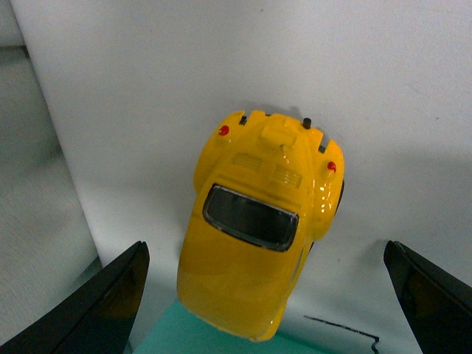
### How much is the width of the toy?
1.4 inches

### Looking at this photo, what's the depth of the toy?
3.0 inches

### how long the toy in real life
2.6 inches

